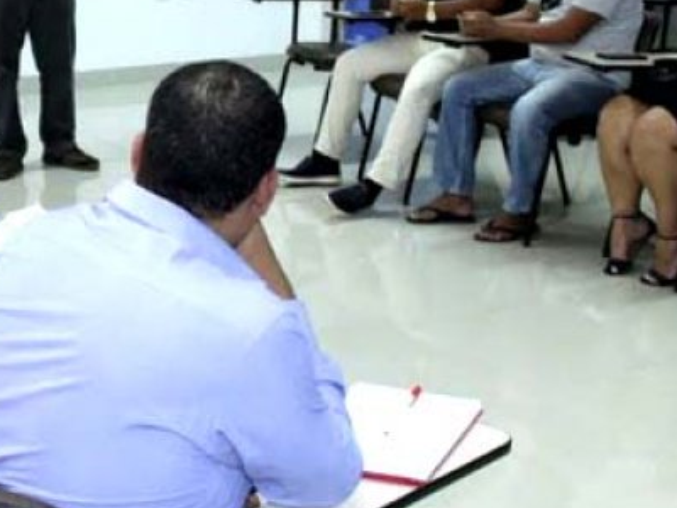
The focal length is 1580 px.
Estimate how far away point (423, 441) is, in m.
2.201
